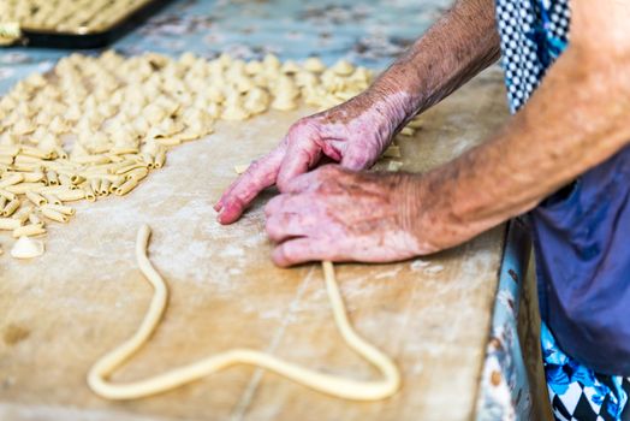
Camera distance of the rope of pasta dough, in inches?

~38.3 inches

